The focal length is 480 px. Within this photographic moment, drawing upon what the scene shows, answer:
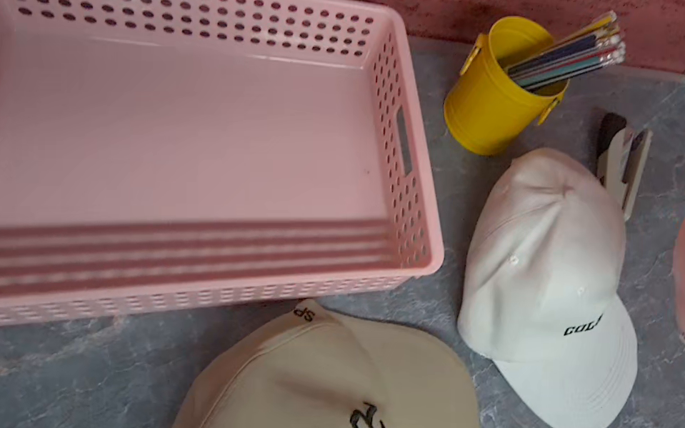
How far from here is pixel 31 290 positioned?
0.400 meters

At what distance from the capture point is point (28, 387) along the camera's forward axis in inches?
15.03

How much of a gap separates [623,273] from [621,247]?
0.148 m

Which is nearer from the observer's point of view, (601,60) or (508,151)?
(601,60)

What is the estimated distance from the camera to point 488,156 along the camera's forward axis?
53.8 centimetres

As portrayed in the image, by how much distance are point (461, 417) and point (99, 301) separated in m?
0.278

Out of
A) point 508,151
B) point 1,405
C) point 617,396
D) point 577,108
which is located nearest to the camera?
point 1,405

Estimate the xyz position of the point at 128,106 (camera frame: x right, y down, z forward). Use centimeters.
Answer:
(-17.6, -8.8, 46.2)

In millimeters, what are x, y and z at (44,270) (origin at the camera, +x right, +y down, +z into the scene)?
(-207, 37, 406)

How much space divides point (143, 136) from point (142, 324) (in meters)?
0.149

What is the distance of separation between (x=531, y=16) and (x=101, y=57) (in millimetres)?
475

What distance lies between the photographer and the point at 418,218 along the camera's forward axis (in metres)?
0.416

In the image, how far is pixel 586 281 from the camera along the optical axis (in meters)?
0.382

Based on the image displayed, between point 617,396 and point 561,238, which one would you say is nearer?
point 561,238

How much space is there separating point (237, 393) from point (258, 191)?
185mm

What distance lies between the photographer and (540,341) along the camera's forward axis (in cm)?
41.6

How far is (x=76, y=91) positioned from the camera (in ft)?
1.499

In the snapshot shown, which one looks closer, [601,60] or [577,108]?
[601,60]

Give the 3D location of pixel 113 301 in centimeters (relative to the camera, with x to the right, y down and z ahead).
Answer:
(-14.6, 5.4, 36.7)

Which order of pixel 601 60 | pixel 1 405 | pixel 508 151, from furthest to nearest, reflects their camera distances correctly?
pixel 508 151 > pixel 601 60 > pixel 1 405

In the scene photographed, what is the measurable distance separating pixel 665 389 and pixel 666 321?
0.243ft

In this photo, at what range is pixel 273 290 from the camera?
0.394m

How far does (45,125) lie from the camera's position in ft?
1.453
